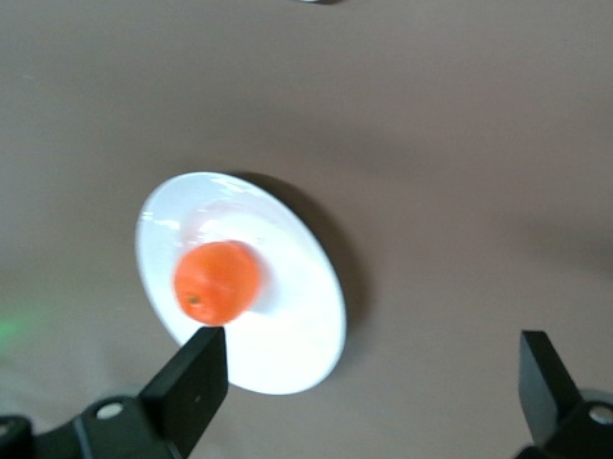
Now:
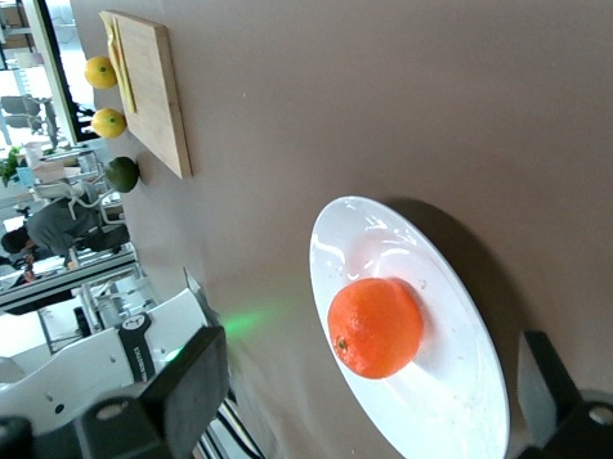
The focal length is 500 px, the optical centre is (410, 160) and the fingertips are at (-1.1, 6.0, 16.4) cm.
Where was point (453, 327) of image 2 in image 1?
[292, 272]
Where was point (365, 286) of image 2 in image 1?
[209, 248]
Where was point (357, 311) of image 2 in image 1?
[206, 270]
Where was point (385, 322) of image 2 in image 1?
[231, 275]
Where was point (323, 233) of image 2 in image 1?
[159, 208]
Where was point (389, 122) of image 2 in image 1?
[229, 109]
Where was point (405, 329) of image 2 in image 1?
[246, 280]
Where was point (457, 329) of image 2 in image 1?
[294, 272]
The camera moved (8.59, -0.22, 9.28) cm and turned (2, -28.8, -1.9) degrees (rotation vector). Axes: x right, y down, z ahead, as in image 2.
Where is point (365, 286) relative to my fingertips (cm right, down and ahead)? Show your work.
Match in image 1: (209, 248)
Lens distortion: small
Without the rotation = (209, 248) rotated by (-2, 28.8, 1.9) degrees = (467, 258)
Disparity in x = 467 − 365 = 102 px
Pixels from centre = 467 − 410 = 57 px
Depth = (focal length × move right − pixels from centre × move ahead) / disparity = (500 × 8.59 − 57 × 9.28) / 102 = (4295 − 528.96) / 102 = 3766.04 / 102 = 36.9 cm
Right of the camera = (x − centre x) × depth / focal length = (365 − 410) × 36.9 / 500 = -3.3 cm
Down from the camera = (y − centre y) × depth / focal length = (286 − 160) × 36.9 / 500 = 9.3 cm
From the fingertips = (right, down, depth) − fingertips = (-3.3, 9.3, 36.9) − (-1.1, 6.0, 16.4) = (-2.2, 3.3, 20.5) cm
If I closed now, would that point be between the fingertips? no
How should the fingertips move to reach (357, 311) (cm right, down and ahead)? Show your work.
Match in image 1: (206, 270)
Lens distortion: small
Without the rotation = (206, 270) rotated by (-2, 28.8, 1.9) degrees = (464, 278)
Disparity in x = 464 − 357 = 107 px
Pixels from centre = 464 − 410 = 54 px
Depth = (focal length × move right − pixels from centre × move ahead) / disparity = (500 × 8.59 − 54 × 9.28) / 107 = (4295 − 501.12) / 107 = 3793.88 / 107 = 35.5 cm
Right of the camera = (x − centre x) × depth / focal length = (357 − 410) × 35.5 / 500 = -3.8 cm
Down from the camera = (y − centre y) × depth / focal length = (311 − 160) × 35.5 / 500 = 10.7 cm
From the fingertips = (right, down, depth) − fingertips = (-3.8, 10.7, 35.5) − (-1.1, 6.0, 16.4) = (-2.7, 4.7, 19.1) cm
If I closed now, would that point be between the fingertips? no
